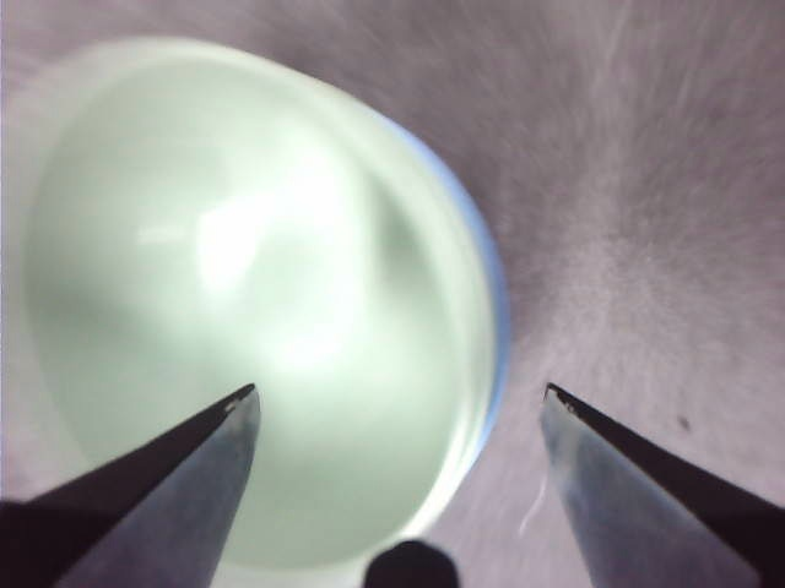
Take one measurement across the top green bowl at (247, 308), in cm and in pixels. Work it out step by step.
Actual size ≈ 15.3 cm
Edges: (9, 313), (499, 313)
Apparent size = 499 - 9 = 490 px
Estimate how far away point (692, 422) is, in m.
0.175
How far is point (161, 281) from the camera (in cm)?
19.1
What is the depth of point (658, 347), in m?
0.176
